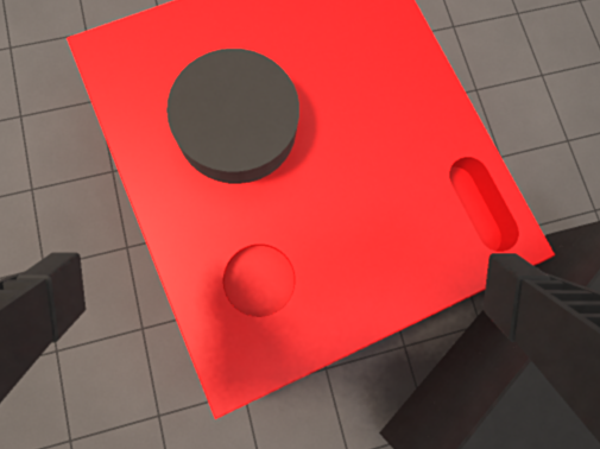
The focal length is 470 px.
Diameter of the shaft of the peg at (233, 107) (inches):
2.0 inches
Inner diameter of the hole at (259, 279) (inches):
1.1 inches
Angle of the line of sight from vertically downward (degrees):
11°
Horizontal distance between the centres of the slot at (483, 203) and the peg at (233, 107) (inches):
4.3 inches
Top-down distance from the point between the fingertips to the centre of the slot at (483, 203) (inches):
3.7 inches
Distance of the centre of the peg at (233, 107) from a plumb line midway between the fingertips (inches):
2.8 inches
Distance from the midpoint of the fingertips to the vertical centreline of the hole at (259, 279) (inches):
0.3 inches
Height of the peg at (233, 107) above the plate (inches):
0.7 inches
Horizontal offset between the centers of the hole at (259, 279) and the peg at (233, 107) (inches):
2.6 inches
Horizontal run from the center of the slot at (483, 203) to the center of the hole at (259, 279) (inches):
3.9 inches
